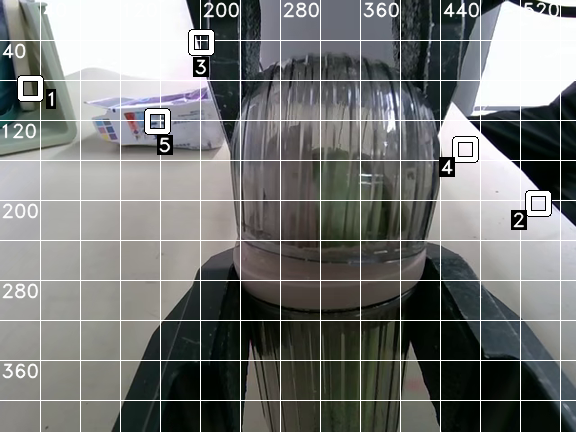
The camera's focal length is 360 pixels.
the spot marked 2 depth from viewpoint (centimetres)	25.0
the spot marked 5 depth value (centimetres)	35.4
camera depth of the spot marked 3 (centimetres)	6.8
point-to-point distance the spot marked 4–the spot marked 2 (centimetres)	10.1
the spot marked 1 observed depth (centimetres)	41.7
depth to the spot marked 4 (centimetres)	33.4
